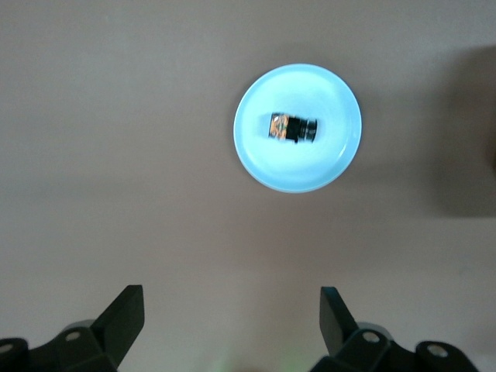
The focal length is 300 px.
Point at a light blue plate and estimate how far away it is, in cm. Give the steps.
Location: (302, 91)
Opposite edges: (297, 64), (297, 192)
Span in pixels = 192 − 64 = 128 px
True span ≈ 18.7 cm
Depth = focal length × true span / span in pixels = 300 × 18.7 / 128 = 43.8 cm
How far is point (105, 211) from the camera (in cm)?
51.6
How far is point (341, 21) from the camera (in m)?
0.404
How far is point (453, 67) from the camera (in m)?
0.416
